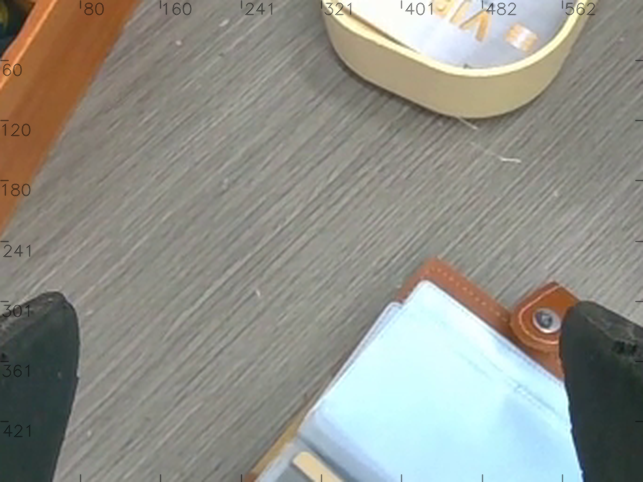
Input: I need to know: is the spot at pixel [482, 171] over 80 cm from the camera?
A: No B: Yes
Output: A
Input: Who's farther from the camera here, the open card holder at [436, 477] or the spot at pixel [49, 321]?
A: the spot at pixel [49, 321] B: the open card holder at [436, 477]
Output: B
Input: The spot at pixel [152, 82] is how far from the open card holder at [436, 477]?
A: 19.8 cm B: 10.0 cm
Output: A
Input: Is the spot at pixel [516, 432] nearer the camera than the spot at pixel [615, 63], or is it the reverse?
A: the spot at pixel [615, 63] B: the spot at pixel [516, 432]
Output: B
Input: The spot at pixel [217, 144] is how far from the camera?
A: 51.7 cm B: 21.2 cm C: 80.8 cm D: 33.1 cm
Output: D
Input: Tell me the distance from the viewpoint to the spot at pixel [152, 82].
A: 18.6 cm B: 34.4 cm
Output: B
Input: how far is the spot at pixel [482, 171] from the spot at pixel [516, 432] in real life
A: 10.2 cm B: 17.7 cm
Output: A
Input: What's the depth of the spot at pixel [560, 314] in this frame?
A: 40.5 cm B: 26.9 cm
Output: B
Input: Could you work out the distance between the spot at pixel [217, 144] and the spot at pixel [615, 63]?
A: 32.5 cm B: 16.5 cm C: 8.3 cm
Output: B
